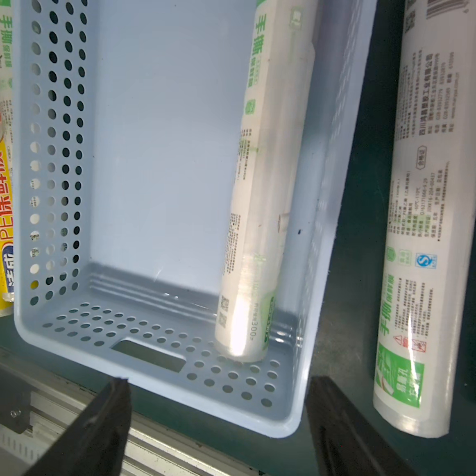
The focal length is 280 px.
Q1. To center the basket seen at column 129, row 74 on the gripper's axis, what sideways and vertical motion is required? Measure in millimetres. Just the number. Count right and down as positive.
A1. (-89, -103)

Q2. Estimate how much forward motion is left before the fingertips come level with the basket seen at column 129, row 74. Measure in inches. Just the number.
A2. 10

